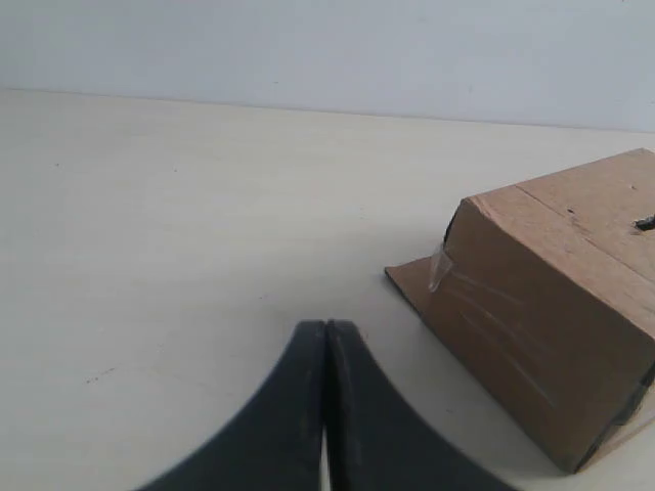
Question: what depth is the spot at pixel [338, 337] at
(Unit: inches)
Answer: Somewhere near 4.2in.

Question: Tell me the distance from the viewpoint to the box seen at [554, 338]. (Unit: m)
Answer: Its depth is about 0.271m.

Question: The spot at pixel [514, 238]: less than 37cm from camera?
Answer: yes

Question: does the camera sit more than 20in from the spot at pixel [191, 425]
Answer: no

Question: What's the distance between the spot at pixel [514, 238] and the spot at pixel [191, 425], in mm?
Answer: That's roughly 210mm.

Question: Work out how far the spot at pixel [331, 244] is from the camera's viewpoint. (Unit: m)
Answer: I'd say 0.434m.

